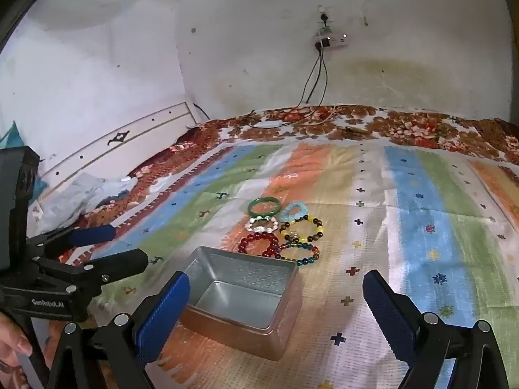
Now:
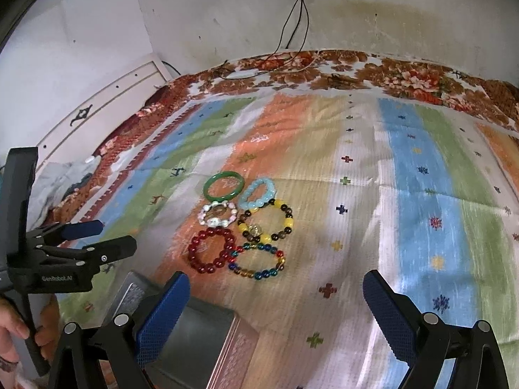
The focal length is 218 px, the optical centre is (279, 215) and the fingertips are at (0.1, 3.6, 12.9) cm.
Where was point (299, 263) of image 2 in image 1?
[330, 255]
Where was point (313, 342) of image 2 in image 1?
[346, 302]
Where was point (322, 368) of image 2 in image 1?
[355, 318]
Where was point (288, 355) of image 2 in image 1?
[327, 314]
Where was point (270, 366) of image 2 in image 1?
[312, 323]
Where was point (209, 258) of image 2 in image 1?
[257, 253]
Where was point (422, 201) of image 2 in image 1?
[419, 216]
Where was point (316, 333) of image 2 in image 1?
[347, 296]
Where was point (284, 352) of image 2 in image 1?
[323, 312]
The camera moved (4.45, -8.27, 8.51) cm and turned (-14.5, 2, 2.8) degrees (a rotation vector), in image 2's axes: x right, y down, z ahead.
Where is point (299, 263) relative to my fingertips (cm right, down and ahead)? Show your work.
In image 1: (330, 255)
Lens distortion: small
With the camera's turn undone = (330, 255) rotated by (14.5, -2, -2.8) degrees = (322, 197)
Parallax in y = 197 - 263 = -66 px
Pixels from centre = 197 - 215 = -18 px
Depth = (focal length × move down - pixels from centre × move ahead) / parallax = (218 × (-8.27) - (-18) × 8.51) / (-66) = (-1802.86 - (-153.18)) / (-66) = -1649.68 / (-66) = 25.0 cm
Right of the camera = (x - centre x) × depth / focal length = (299 - 279) × 25.0 / 218 = 2.3 cm
Down from the camera = (y - centre y) × depth / focal length = (263 - 215) × 25.0 / 218 = 5.5 cm
Offset = (right, down, depth) - fingertips = (2.3, 5.5, 25.0) - (0.1, 3.6, 12.9) = (2.2, 1.9, 12.1) cm
Is that point where the fingertips would close? no
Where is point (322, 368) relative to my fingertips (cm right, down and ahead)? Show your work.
In image 1: (355, 318)
Lens distortion: too large to triangulate
Depth ≈ 15.9 cm
Right of the camera ≈ 3.9 cm
Down from the camera ≈ 13.9 cm
Offset = (right, down, depth) - fingertips = (3.9, 13.9, 15.9) - (0.1, 3.6, 12.9) = (3.8, 10.3, 3.0) cm
Is that point where the fingertips would close? no
